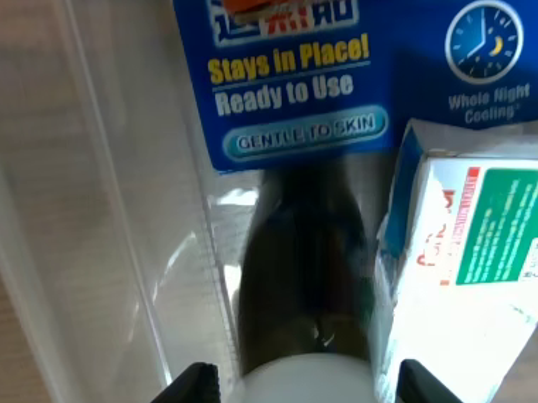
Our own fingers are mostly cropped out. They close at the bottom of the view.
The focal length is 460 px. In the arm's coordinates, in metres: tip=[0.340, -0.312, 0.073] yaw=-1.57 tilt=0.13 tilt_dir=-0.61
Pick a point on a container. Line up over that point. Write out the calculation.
Container: pixel (47, 45)
Spot straight below the gripper: (275, 236)
Error right in the image ≈ -0.072 m
Error up in the image ≈ 0.066 m
Image right, in the arm's axes = (cos(yaw), sin(yaw)) = (cos(-1.57), sin(-1.57)) = (0.001, -1.000)
Image up, in the arm's axes = (-sin(yaw), cos(yaw)) = (1.000, 0.001)
Move = error right × image right + error up × image up = -0.072 × (0.001, -1.000) + 0.066 × (1.000, 0.001) = (0.066, 0.072) m
Goal = tip + move = (0.340, -0.312) + (0.066, 0.072) = (0.406, -0.240) m
Distance to move = √(0.066² + 0.072²) = 0.098 m
Lined up before moving (within 0.02 m)? 0.098 ≥ 0.02, so no
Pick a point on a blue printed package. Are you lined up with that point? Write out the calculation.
Blue printed package: pixel (443, 51)
Spot straight below the gripper: (275, 236)
Error right in the image ≈ 0.042 m
Error up in the image ≈ 0.065 m
Image right, in the arm's axes = (cos(yaw), sin(yaw)) = (cos(-1.57), sin(-1.57)) = (0.001, -1.000)
Image up, in the arm's axes = (-sin(yaw), cos(yaw)) = (1.000, 0.001)
Move = error right × image right + error up × image up = 0.042 × (0.001, -1.000) + 0.065 × (1.000, 0.001) = (0.065, -0.042) m
Goal = tip + move = (0.340, -0.312) + (0.065, -0.042) = (0.405, -0.354) m
Distance to move = √(0.065² + (-0.042)²) = 0.077 m
Lined up (within 0.02 m)? 0.077 ≥ 0.02, so no
